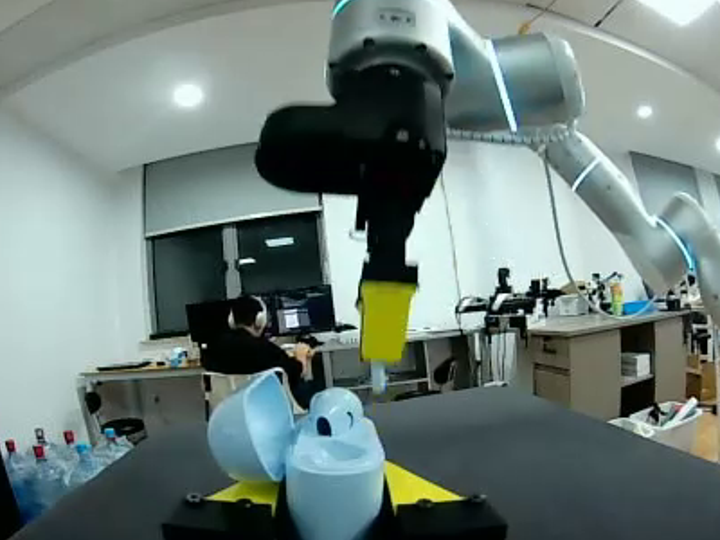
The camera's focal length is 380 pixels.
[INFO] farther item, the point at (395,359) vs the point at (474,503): the point at (395,359)
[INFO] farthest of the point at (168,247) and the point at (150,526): the point at (168,247)
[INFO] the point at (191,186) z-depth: 2.97 m
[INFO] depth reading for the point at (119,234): 2.81 m
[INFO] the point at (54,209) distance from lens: 2.00 m
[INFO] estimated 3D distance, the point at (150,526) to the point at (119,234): 3.22 m
